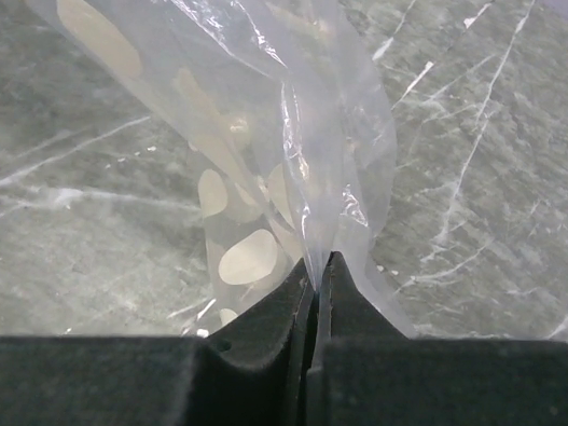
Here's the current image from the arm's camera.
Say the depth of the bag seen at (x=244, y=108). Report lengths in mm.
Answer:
350 millimetres
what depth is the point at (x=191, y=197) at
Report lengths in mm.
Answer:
316 millimetres
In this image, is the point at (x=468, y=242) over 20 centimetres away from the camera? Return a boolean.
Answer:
true
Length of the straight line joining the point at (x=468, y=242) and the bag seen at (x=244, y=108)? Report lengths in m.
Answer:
0.192 metres
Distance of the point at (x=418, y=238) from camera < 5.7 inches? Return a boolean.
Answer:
false
